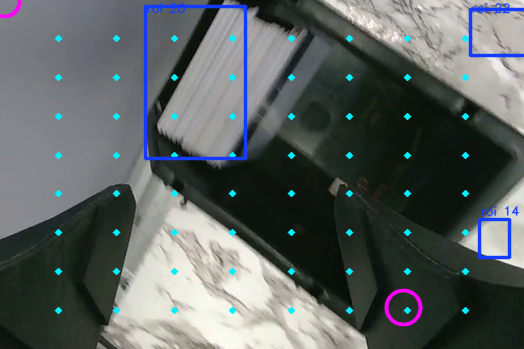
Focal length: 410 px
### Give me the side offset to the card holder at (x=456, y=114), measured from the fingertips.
91 mm to the right

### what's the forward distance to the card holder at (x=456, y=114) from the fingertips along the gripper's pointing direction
35 mm

